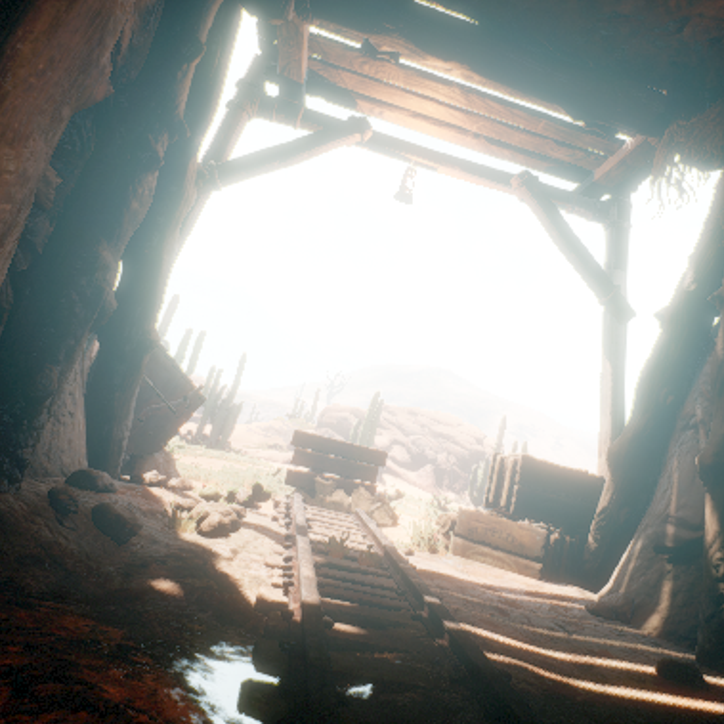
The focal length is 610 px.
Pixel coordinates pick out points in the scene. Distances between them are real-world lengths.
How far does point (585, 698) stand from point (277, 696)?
1.52 m

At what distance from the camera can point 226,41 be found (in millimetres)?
4676

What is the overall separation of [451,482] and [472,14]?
31.4 meters

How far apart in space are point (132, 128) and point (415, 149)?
3.90 metres

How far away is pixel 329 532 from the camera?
19.5 ft

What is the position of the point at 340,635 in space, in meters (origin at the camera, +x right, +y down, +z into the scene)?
(-0.07, 1.19, 3.02)

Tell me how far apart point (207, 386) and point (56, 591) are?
74.0 feet

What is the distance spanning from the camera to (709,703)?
3327mm

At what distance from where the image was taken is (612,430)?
674 cm

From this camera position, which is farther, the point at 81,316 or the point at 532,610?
the point at 532,610

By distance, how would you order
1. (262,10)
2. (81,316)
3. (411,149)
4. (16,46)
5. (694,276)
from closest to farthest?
1. (16,46)
2. (81,316)
3. (262,10)
4. (694,276)
5. (411,149)

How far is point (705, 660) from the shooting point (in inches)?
160

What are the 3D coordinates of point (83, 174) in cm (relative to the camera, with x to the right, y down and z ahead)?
(-171, -120, 392)

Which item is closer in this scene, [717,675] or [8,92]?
[8,92]

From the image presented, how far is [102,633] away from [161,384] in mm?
4913

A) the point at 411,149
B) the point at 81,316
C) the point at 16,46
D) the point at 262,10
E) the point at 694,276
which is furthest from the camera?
the point at 411,149

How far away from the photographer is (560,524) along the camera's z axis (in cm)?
642

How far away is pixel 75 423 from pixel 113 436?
0.84 meters

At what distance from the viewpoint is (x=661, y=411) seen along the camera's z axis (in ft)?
18.2

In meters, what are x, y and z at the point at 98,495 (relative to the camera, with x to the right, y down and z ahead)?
(-1.66, 0.80, 4.39)

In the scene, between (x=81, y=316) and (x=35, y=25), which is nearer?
(x=35, y=25)

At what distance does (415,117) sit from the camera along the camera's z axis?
671 cm

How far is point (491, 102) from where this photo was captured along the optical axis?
19.6 ft
